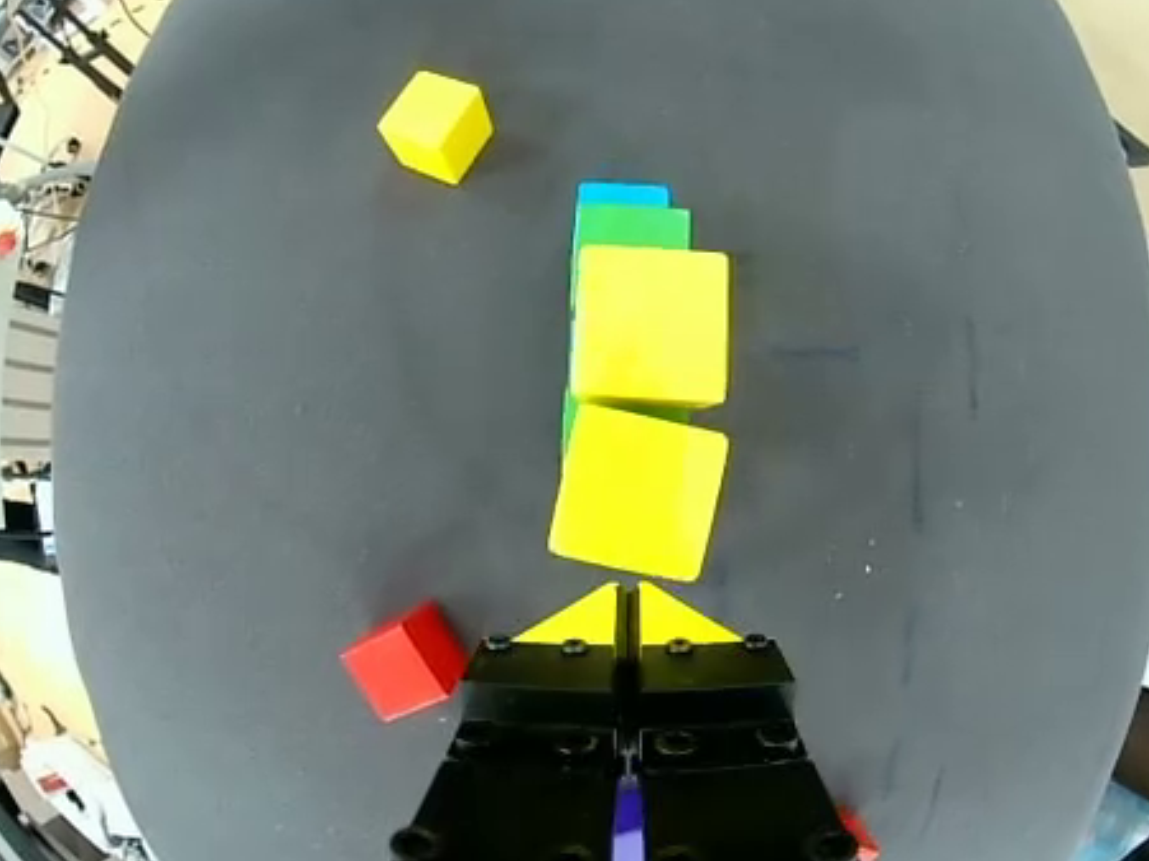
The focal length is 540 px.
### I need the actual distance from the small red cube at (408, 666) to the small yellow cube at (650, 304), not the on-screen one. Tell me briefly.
Somewhere around 14.0 cm.

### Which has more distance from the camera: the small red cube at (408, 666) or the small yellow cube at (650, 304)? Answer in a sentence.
The small red cube is further.

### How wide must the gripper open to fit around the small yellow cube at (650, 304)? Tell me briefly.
Roughly 2.9 cm.

